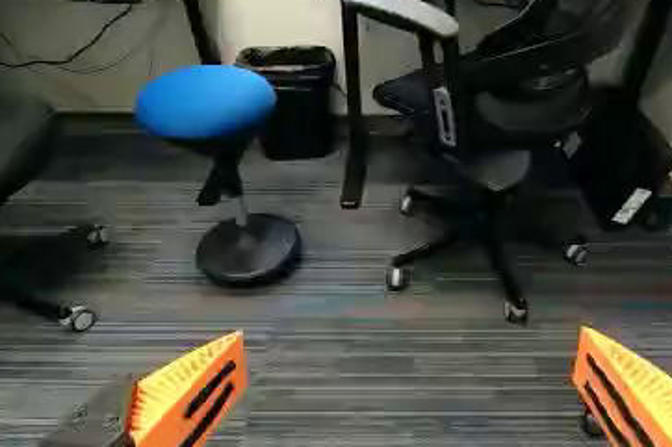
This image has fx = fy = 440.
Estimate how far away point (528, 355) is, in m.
1.191
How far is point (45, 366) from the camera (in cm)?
115.4
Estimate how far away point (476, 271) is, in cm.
143.4
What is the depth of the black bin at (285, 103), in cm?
179.2
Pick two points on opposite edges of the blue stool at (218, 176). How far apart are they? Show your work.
True size ≈ 60.9 cm
Opposite edges: (198, 65), (238, 286)
Size in the image = sqrt((238 - 198)^2 + (286 - 65)^2) = 225 px
